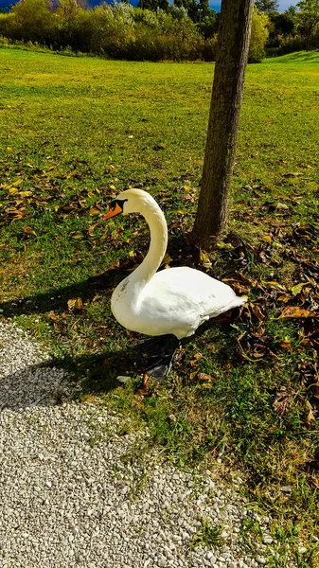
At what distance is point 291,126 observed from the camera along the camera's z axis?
10234mm

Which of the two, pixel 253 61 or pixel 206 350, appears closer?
pixel 206 350

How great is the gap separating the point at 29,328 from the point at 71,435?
54.3 inches

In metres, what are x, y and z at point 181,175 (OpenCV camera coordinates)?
(0.40, -1.99, 7.17)

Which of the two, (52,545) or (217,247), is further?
(217,247)

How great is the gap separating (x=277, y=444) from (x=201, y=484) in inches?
27.0

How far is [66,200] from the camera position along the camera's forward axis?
6.17 m

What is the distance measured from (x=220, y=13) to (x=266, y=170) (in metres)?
4.11

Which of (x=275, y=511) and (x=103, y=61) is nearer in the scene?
(x=275, y=511)

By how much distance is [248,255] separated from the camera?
4449 mm

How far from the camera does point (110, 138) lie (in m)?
9.31

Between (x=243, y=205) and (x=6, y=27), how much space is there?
36.4 m

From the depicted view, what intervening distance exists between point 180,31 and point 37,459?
31192mm

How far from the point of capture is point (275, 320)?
388 cm

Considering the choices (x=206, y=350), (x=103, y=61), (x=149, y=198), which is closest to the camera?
(x=149, y=198)

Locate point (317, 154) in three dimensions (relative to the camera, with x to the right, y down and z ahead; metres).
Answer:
(3.35, -2.74, 8.26)

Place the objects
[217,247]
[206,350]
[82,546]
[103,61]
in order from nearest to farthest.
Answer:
[82,546] < [206,350] < [217,247] < [103,61]

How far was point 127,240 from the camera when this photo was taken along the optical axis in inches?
201

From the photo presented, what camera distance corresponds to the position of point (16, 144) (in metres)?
8.72

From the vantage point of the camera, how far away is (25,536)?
244 cm

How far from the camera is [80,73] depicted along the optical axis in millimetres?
18109

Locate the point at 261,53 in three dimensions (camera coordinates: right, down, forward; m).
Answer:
(7.36, -16.59, 28.05)

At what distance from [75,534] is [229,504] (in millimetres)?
1011
